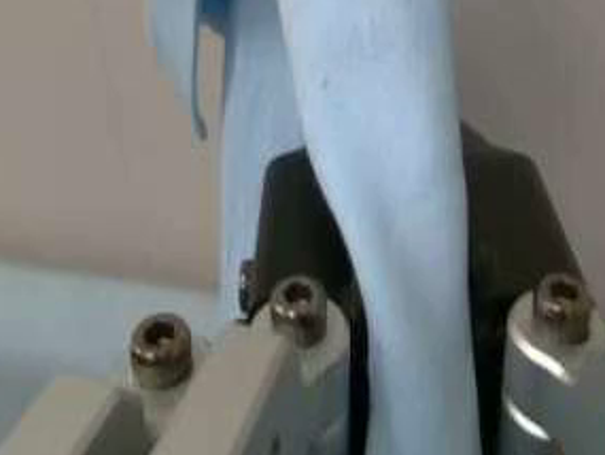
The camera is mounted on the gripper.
From this vantage point, how far off is pixel (597,62)?
1) 145 cm
2) 235 cm
3) 55 cm
4) 89 cm
3)
Which has the larger depth value, pixel (66,356) or pixel (514,71)?
1) pixel (66,356)
2) pixel (514,71)
1)
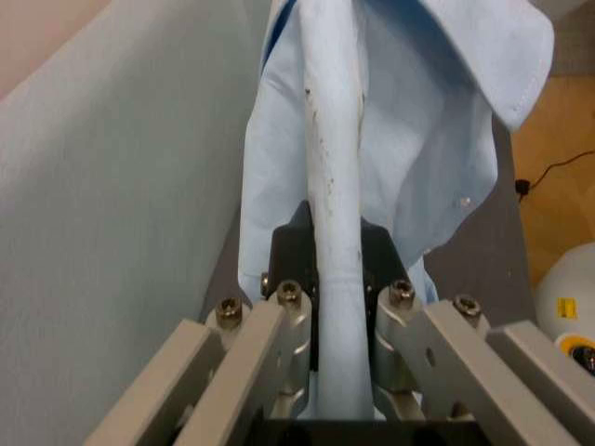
From this vantage point, how far off is pixel (39,145)?
1) 23 cm
2) 14 cm
3) 36 cm
3)
Which has the larger depth value, pixel (442,387) or pixel (395,382)?
1) pixel (395,382)
2) pixel (442,387)
1)
